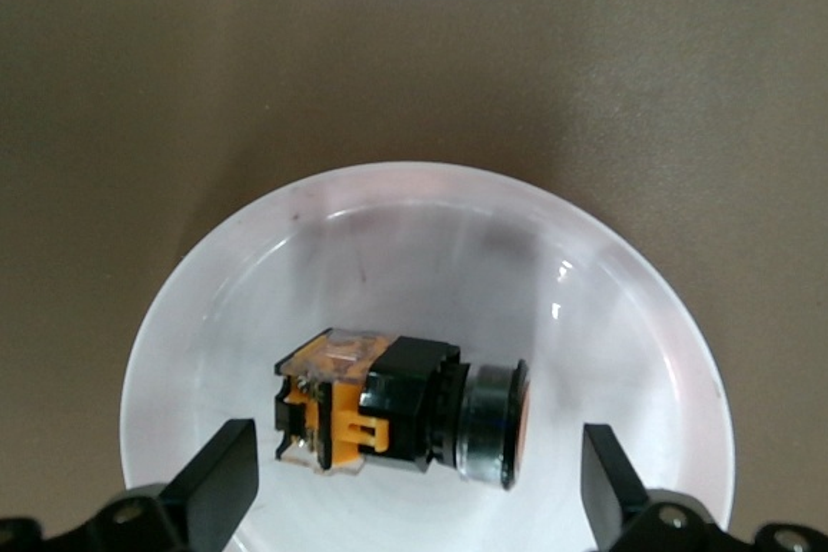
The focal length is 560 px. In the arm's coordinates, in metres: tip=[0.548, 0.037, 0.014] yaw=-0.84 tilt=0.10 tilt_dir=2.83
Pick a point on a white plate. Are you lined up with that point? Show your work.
White plate: at (468, 258)
Spot straight below the gripper: (424, 436)
Offset right in the image ≈ 0.013 m
Offset up in the image ≈ 0.050 m
Image right, in the arm's axes = (cos(yaw), sin(yaw)) = (cos(-0.84), sin(-0.84)) = (0.667, -0.745)
Image up, in the arm's axes = (-sin(yaw), cos(yaw)) = (0.745, 0.667)
Move = offset right · image right + offset up · image up = 0.013 · (0.667, -0.745) + 0.050 · (0.745, 0.667) = (0.046, 0.024) m
New position = tip + move = (0.548, 0.037) + (0.046, 0.024) = (0.594, 0.061) m
Distance to move = √(0.046² + 0.024²) = 0.052 m
Lined up (within 0.02 m)? 0.052 ≥ 0.02, so no
